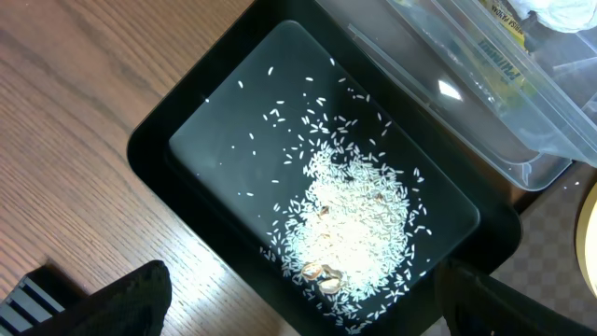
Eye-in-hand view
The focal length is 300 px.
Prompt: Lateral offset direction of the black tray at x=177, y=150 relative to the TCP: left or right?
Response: left

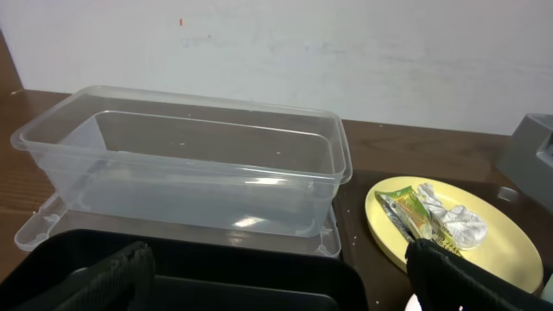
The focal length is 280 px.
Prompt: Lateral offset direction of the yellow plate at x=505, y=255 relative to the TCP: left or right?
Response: right

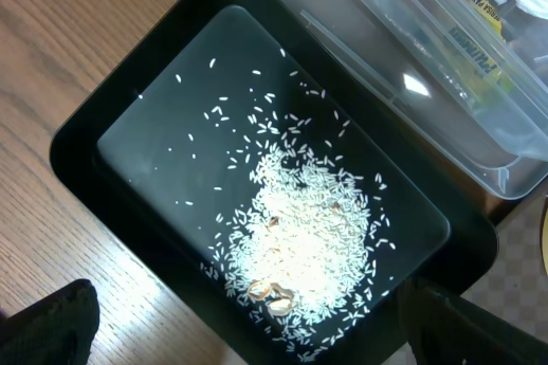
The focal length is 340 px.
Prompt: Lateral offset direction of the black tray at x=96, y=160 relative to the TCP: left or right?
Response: left

